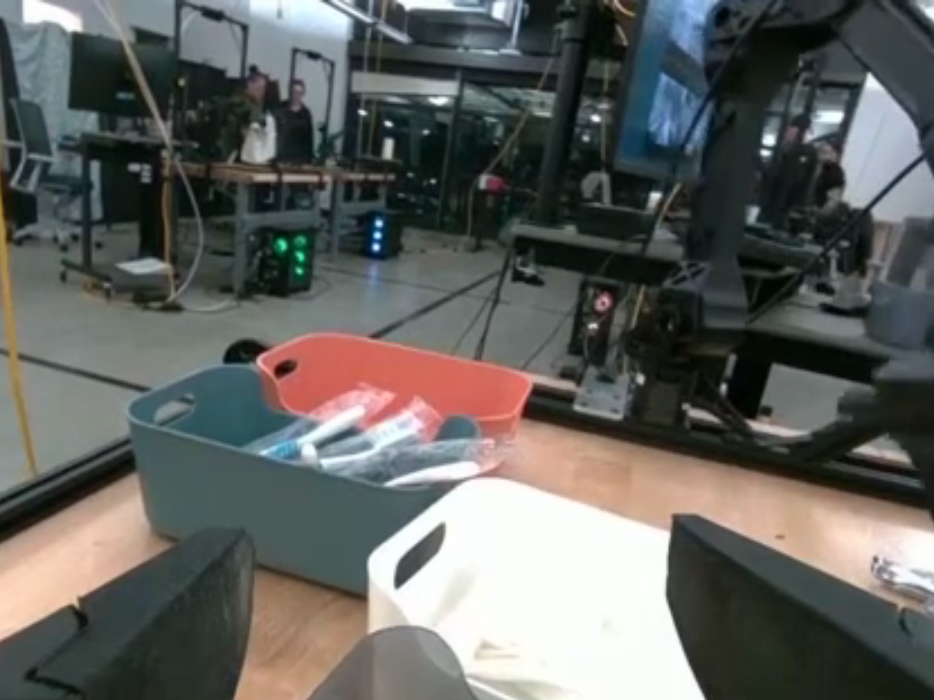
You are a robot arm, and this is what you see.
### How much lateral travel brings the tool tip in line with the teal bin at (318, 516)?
5.0 centimetres to the left

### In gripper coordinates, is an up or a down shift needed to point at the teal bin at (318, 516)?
down

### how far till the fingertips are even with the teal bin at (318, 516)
25.3 centimetres

